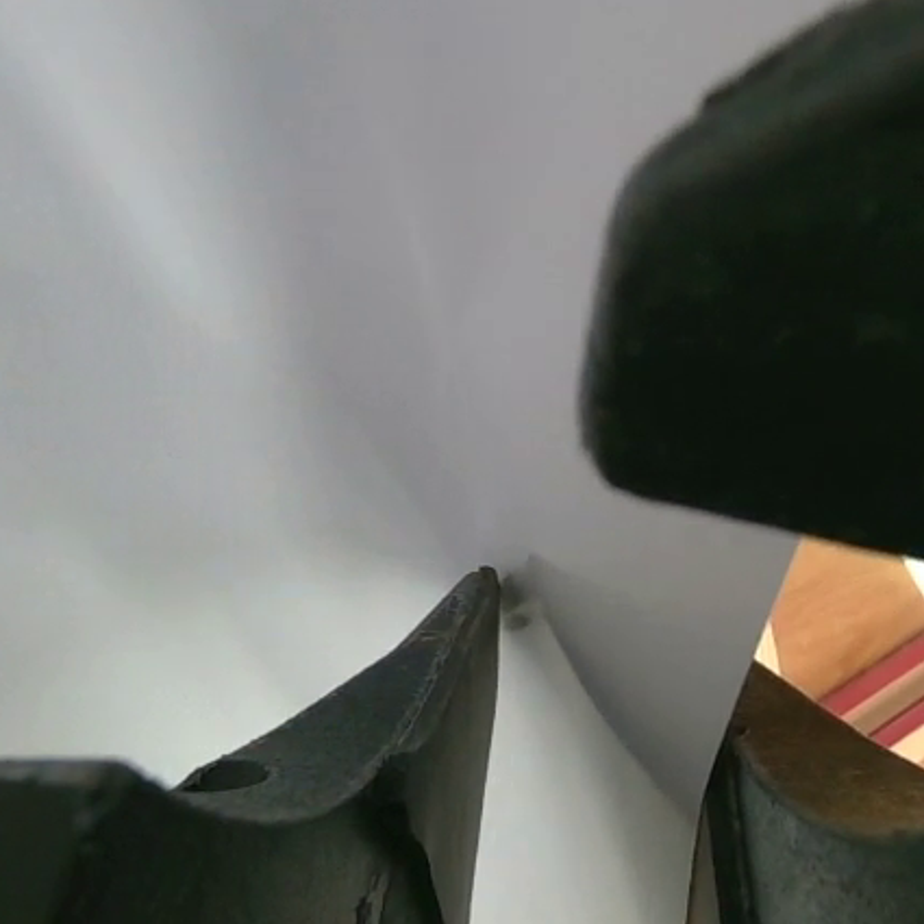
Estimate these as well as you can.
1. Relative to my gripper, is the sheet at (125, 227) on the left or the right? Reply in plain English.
It's left for the sheet.
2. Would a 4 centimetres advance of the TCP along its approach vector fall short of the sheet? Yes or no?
no
